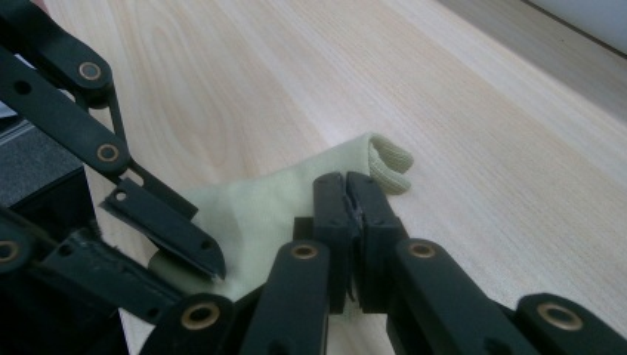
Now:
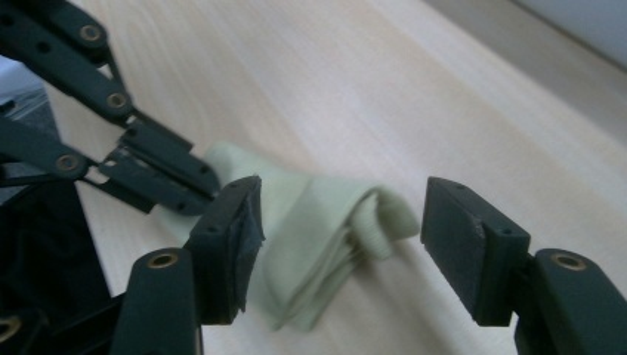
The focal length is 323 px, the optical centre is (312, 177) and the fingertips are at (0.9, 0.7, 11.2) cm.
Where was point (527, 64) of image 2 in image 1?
[573, 78]
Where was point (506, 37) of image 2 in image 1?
[548, 52]
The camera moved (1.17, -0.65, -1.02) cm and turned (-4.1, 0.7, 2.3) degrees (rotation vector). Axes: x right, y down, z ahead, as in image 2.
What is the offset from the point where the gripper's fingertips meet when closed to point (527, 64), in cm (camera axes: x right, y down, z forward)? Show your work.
In image 1: (573, 78)
Lens distortion: small
With the camera's turn undone = (573, 78) rotated by (4.1, -0.7, -2.3) degrees = (569, 43)
Disparity in x = 569 - 527 = 42 px
Pixels from centre = 569 - 312 = 257 px
Depth = (focal length × move right - pixels from centre × move ahead) / disparity = (323 × 1.17 - 257 × (-1.02)) / 42 = (377.91 - (-262.14)) / 42 = 640.05 / 42 = 15.2 cm
Right of the camera = (x - centre x) × depth / focal length = (527 - 312) × 15.2 / 323 = 10.1 cm
Down from the camera = (y - centre y) × depth / focal length = (64 - 177) × 15.2 / 323 = -5.3 cm
Offset = (right, down, depth) - fingertips = (10.1, -5.3, 15.2) - (0.9, 0.7, 11.2) = (9.2, -6.0, 4.0) cm
Between the fingers? no
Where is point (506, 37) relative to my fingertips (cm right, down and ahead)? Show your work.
In image 1: (548, 52)
Lens distortion: small
With the camera's turn undone = (548, 52) rotated by (4.1, -0.7, -2.3) degrees = (544, 16)
Disparity in x = 544 - 506 = 38 px
Pixels from centre = 544 - 312 = 232 px
Depth = (focal length × move right - pixels from centre × move ahead) / disparity = (323 × 1.17 - 232 × (-1.02)) / 38 = (377.91 - (-236.64)) / 38 = 614.55 / 38 = 16.2 cm
Right of the camera = (x - centre x) × depth / focal length = (506 - 312) × 16.2 / 323 = 9.7 cm
Down from the camera = (y - centre y) × depth / focal length = (37 - 177) × 16.2 / 323 = -7.0 cm
Offset = (right, down, depth) - fingertips = (9.7, -7.0, 16.2) - (0.9, 0.7, 11.2) = (8.8, -7.7, 5.0) cm
Between the fingers? no
